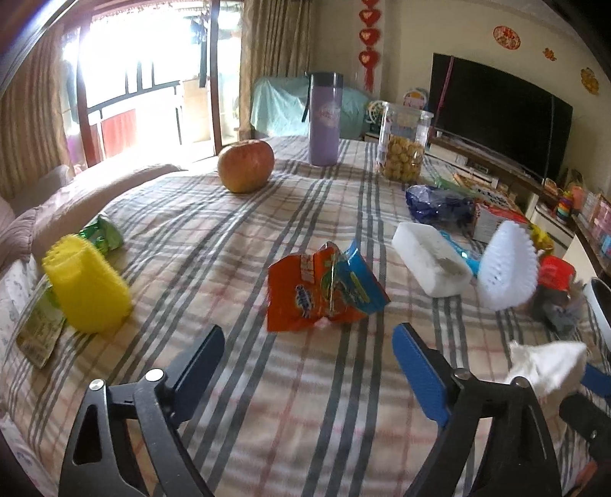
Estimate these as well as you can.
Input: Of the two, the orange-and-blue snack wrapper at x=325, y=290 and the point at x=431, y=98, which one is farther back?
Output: point at x=431, y=98
